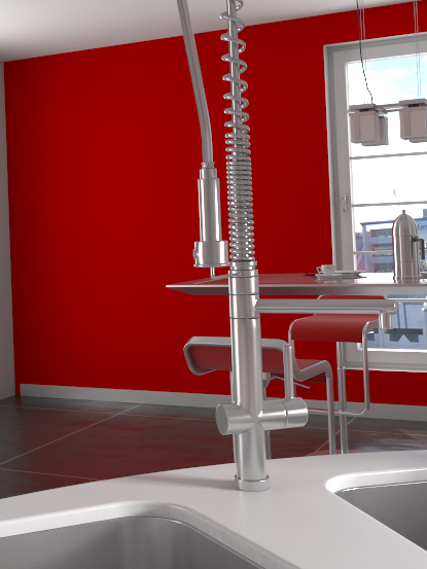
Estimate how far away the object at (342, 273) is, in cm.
422.1
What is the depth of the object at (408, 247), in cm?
381.9
